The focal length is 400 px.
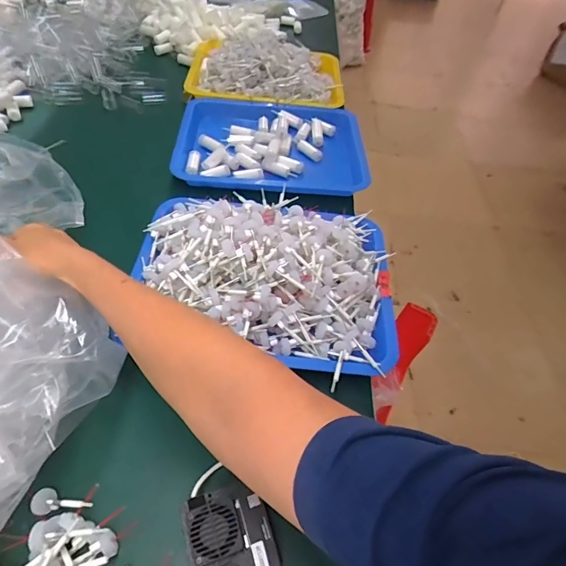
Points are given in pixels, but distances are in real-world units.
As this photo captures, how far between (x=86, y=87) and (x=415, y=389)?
1.272 meters

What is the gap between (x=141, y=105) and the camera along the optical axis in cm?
77.9

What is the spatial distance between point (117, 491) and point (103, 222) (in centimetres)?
51.8

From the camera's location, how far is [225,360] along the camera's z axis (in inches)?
10.86

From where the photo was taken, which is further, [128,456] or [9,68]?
[9,68]

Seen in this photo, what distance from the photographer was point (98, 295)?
34.9cm

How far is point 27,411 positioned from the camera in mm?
292

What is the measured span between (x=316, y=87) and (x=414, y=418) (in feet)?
3.540

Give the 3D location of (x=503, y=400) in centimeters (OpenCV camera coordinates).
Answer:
(73.6, 39.1, 132.4)

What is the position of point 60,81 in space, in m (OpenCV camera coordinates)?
(-0.462, -0.420, 0.826)

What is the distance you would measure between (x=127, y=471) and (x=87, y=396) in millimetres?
119

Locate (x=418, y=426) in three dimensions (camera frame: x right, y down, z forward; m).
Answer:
(0.469, 0.495, 1.372)

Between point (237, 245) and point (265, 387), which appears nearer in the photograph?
point (265, 387)

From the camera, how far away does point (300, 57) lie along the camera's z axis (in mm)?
895

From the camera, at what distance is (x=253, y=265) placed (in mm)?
451

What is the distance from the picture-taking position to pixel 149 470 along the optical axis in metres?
0.411

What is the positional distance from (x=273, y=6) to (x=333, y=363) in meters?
1.177

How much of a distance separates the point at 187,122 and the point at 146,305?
0.517 m

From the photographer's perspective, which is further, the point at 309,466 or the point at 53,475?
the point at 53,475

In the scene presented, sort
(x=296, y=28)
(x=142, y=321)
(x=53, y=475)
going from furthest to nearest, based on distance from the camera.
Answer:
(x=296, y=28) > (x=53, y=475) > (x=142, y=321)

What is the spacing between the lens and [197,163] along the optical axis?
0.685 m

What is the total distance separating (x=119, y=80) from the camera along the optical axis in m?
0.854

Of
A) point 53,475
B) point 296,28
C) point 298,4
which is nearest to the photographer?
point 53,475
